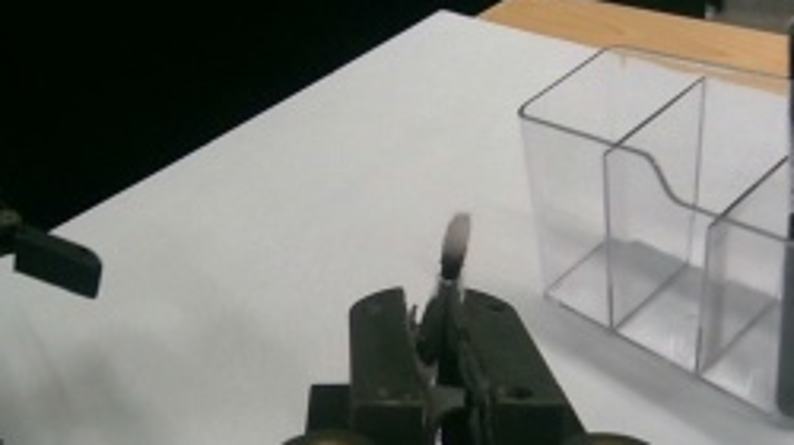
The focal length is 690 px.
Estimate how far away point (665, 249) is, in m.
0.248
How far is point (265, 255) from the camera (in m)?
0.423
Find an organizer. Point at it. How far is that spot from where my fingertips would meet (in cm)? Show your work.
Where the fingertips would meet: at (414, 369), depth: about 11.2 cm
Organizer: at (659, 131), depth: about 26.0 cm
Forward = object depth - fingertip depth = 26.0 - 11.2 = 14.8 cm
Right of the fingertips: about 10.5 cm
Down from the fingertips: about -7.9 cm
Distance = sqrt(forward^2 + right^2 + down^2) = sqrt(14.8^2 + 10.5^2 + (-7.9)^2) = 19.8 cm
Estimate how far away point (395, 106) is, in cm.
51.0
